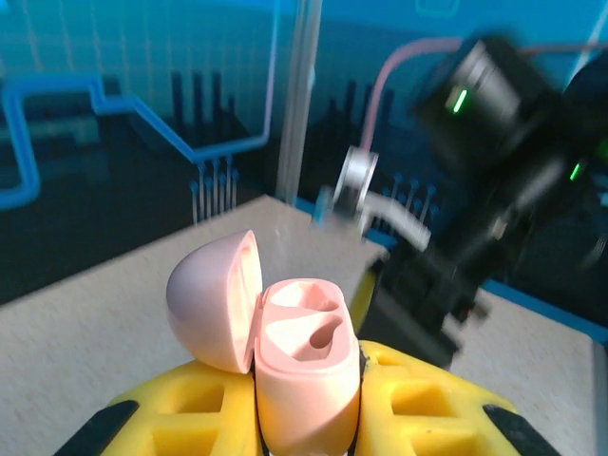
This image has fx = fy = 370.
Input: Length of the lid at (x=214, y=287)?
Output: 27 mm
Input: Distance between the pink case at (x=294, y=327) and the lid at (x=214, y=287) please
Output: 20 mm
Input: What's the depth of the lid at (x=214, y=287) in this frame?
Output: 71 mm
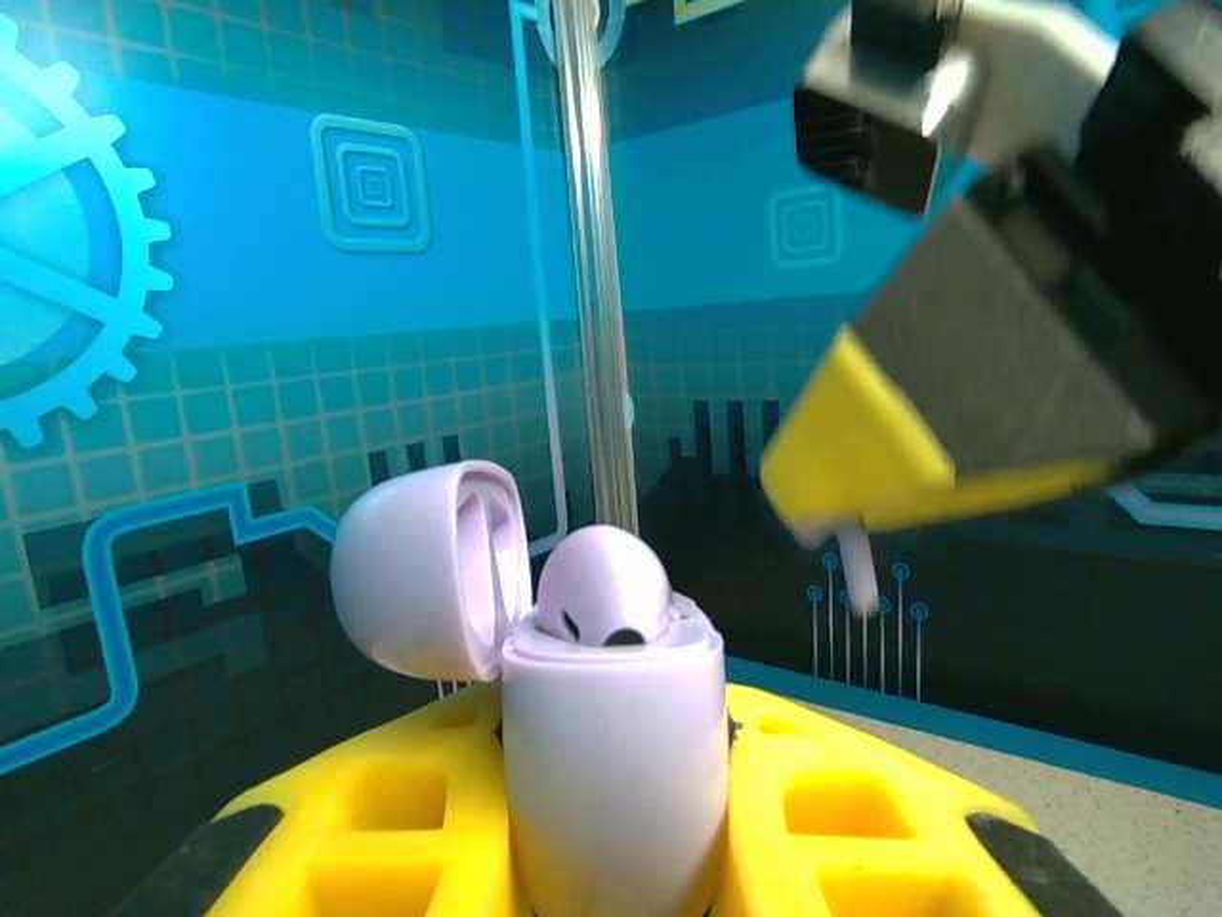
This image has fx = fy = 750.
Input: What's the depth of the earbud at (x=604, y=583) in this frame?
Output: 69 mm
